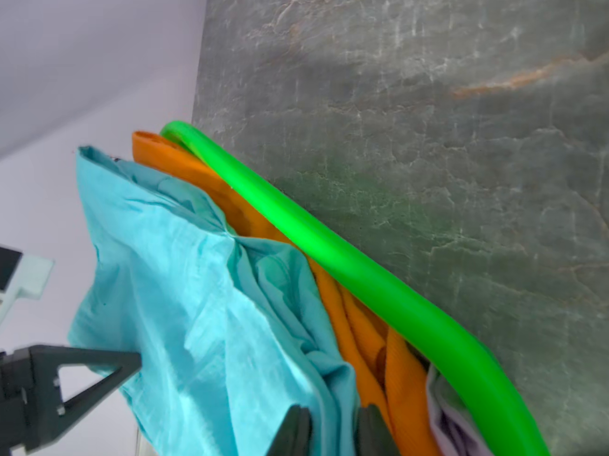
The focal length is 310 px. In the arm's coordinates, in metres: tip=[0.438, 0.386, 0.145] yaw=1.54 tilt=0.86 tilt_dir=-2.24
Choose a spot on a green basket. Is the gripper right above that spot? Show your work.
Green basket: pixel (388, 284)
Where the gripper would land: (327, 429)
Error right in the image ≈ -0.006 m, ignoring height (the point only appears right of the landing spot because of the viewpoint)
Error up in the image ≈ 0.038 m
Image right, in the arm's axes = (cos(yaw), sin(yaw)) = (cos(1.54), sin(1.54)) = (0.031, 1.000)
Image up, in the arm's axes = (-sin(yaw), cos(yaw)) = (-1.000, 0.031)
Move = error right · image right + error up · image up = -0.006 · (0.031, 1.000) + 0.038 · (-1.000, 0.031) = (-0.038, -0.005) m
Goal = tip + move = (0.438, 0.386) + (-0.038, -0.005) = (0.400, 0.381) m
Distance to move = √((-0.038)² + (-0.005)²) = 0.038 m
Lined up (within 0.02 m)? 0.038 ≥ 0.02, so no
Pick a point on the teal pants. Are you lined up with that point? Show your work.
Teal pants: pixel (193, 290)
Where the gripper would land: (327, 429)
Error right in the image ≈ -0.153 m
Error up in the image ≈ 0.023 m
Image right, in the arm's axes = (cos(yaw), sin(yaw)) = (cos(1.54), sin(1.54)) = (0.031, 1.000)
Image up, in the arm's axes = (-sin(yaw), cos(yaw)) = (-1.000, 0.031)
Move = error right · image right + error up · image up = -0.153 · (0.031, 1.000) + 0.023 · (-1.000, 0.031) = (-0.028, -0.152) m
Goal = tip + move = (0.438, 0.386) + (-0.028, -0.152) = (0.410, 0.234) m
Distance to move = √((-0.028)² + (-0.152)²) = 0.155 m
Lined up (within 0.02 m)? 0.155 ≥ 0.02, so no
